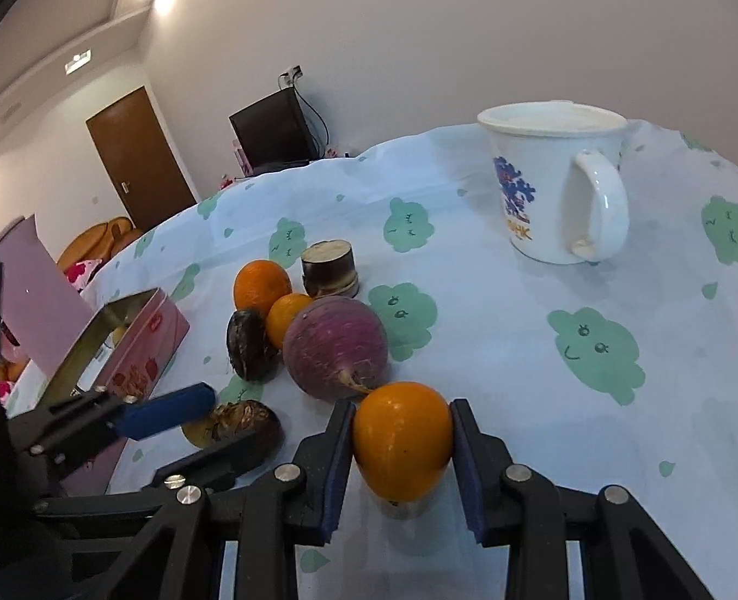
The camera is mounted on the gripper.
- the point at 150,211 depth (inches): 138.4
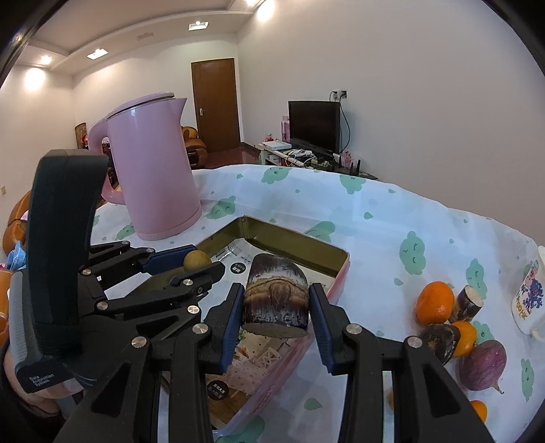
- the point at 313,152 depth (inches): 69.1
